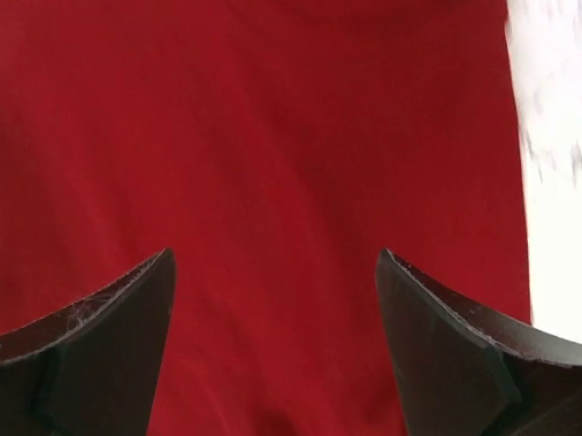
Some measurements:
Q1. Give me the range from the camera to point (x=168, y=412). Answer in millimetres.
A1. 288 millimetres

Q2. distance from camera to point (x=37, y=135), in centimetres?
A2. 28.5 centimetres

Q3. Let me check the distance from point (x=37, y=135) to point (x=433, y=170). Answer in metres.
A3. 0.246 metres

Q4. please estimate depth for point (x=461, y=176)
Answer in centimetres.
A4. 21.3 centimetres

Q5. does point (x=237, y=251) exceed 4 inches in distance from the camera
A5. Yes

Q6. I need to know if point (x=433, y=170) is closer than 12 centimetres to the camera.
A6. No

